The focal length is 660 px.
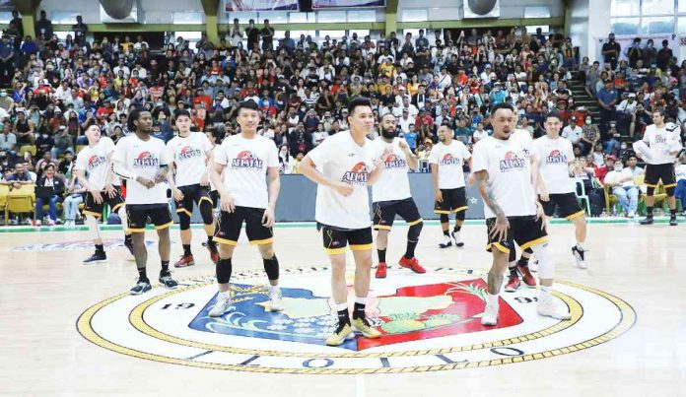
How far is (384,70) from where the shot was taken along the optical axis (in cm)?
2014

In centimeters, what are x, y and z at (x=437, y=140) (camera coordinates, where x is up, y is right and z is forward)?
(151, 244, 1716)

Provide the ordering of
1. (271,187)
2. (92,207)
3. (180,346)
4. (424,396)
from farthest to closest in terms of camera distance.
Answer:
(92,207)
(271,187)
(180,346)
(424,396)

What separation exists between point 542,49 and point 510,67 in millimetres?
1798

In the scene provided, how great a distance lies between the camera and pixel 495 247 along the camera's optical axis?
5211mm

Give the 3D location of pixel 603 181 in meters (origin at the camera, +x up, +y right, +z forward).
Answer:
(0.36, 5.65, 14.35)

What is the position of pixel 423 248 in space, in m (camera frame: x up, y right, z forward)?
(-0.72, 1.15, 9.51)

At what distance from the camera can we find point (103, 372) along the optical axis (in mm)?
4254

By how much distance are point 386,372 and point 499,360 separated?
0.77 metres

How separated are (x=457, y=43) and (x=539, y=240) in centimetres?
1798

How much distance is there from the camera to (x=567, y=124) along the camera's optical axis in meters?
17.4

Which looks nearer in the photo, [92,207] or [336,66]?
[92,207]

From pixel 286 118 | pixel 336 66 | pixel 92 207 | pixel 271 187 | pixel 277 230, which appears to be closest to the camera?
pixel 271 187

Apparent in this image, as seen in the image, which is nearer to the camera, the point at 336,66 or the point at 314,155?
the point at 314,155

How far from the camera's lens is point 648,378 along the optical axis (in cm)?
396

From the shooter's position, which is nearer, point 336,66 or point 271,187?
point 271,187

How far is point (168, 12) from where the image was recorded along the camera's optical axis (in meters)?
24.4

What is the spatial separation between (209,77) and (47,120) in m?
4.97

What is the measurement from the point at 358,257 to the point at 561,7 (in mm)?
22122

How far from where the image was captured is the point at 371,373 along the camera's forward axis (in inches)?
162

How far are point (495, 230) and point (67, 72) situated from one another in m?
17.6

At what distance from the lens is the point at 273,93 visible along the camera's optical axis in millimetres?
19156

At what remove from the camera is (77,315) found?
5.79 meters
